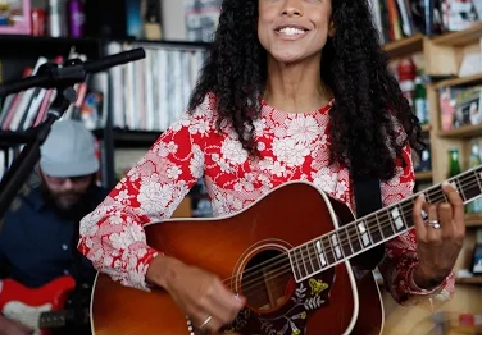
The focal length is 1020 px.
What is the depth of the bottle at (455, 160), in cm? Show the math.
Opposite edges: (454, 147), (454, 176)
Physical size ≈ 11.0 cm
Size in pixels = 176 - 147 = 29 px
Depth = focal length · physical size / size in pixels = 1020 · 11.0 / 29 = 386.9 cm
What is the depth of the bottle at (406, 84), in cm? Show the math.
Opposite edges: (404, 57), (411, 105)
Physical size ≈ 19.6 cm
Size in pixels = √((411 - 404)² + (105 - 57)²) = 49 px
Depth = focal length · physical size / size in pixels = 1020 · 19.6 / 49 = 408.0 cm
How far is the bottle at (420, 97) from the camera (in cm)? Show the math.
Opposite edges: (418, 75), (422, 124)
Physical size ≈ 19.4 cm
Size in pixels = √((422 - 418)² + (124 - 75)²) = 49 px
Depth = focal length · physical size / size in pixels = 1020 · 19.4 / 49 = 403.8 cm
